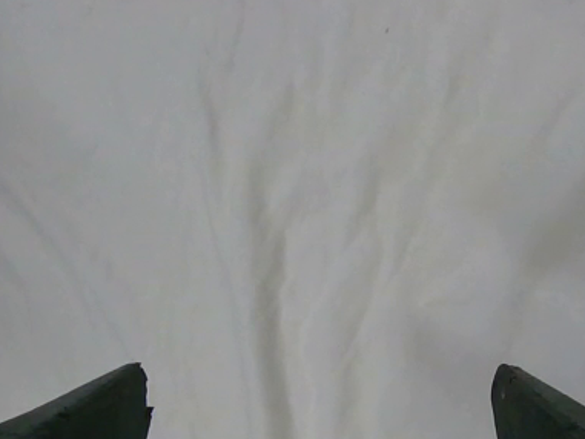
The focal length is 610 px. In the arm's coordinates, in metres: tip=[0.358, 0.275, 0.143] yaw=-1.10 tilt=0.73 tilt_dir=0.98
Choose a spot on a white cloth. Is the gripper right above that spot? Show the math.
White cloth: at (329, 171)
Where the gripper would land: (447, 280)
Gap right in the picture ~ -0.054 m
Gap up in the picture ~ 0.046 m
Picture right, in the arm's axes = (cos(yaw), sin(yaw)) = (cos(-1.10), sin(-1.10)) = (0.454, -0.891)
Picture up, in the arm's axes = (-sin(yaw), cos(yaw)) = (0.891, 0.454)
Move = gap right * picture right + gap up * picture up = -0.054 * (0.454, -0.891) + 0.046 * (0.891, 0.454) = (0.016, 0.069) m
New position = tip + move = (0.358, 0.275) + (0.016, 0.069) = (0.374, 0.344) m
Length of the move = sqrt(0.016**2 + 0.069**2) = 0.071 m
Lined up (within 0.02 m)? 0.071 >= 0.02, so no
